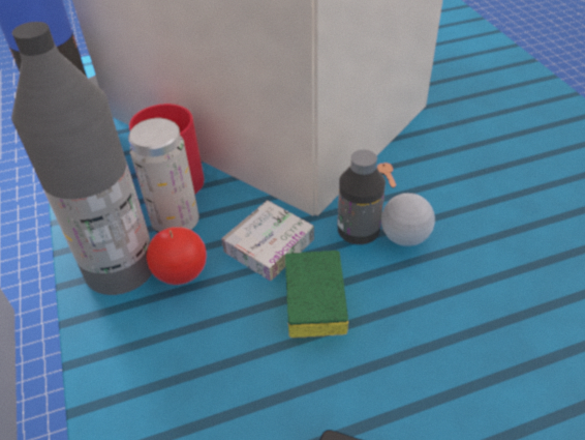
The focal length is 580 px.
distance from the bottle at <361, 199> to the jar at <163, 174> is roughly 23.1 centimeters
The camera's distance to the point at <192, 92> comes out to 77.2 centimeters.
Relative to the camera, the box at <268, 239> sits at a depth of 70.8 centimeters.
